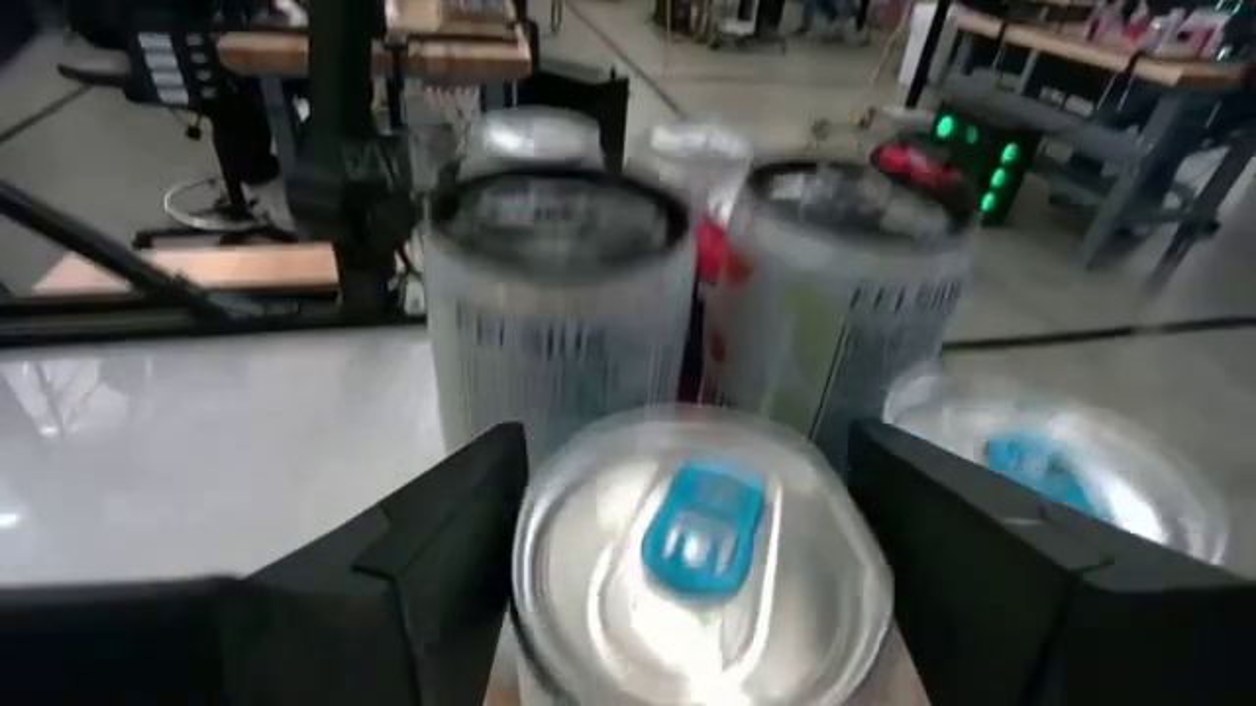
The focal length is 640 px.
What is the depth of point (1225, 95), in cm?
223.0
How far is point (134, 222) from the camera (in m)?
2.187
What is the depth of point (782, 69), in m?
4.457
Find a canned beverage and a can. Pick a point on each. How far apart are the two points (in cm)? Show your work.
Canned beverage: pixel (844, 271), depth ~ 12.9 cm
Can: pixel (556, 332), depth ~ 12.0 cm
Gap across the image ~ 5.9 cm
Depth gap = 12.9 - 12.0 = 0.9 cm
Straight-line distance = sqrt(gap across the image**2 + depth gap**2) = sqrt(5.9**2 + 0.9**2) = 6.0 cm
